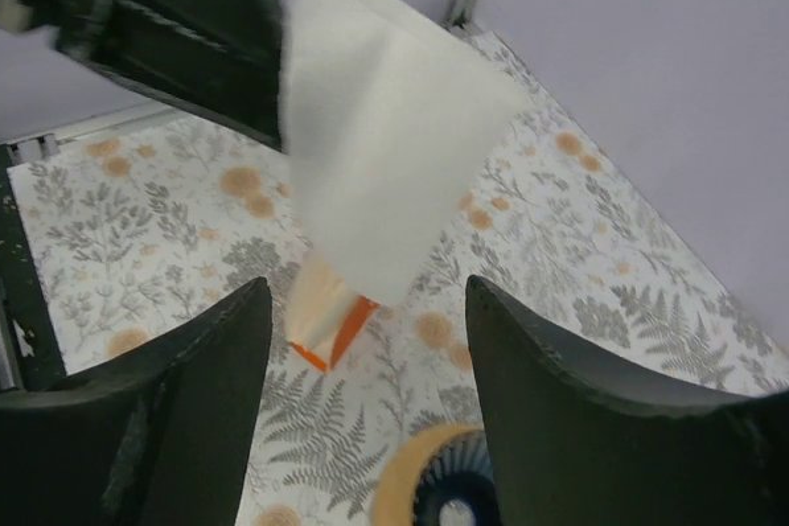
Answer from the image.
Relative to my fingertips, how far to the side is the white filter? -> 1.2 centimetres to the right
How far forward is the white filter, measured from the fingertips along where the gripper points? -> 7.7 centimetres
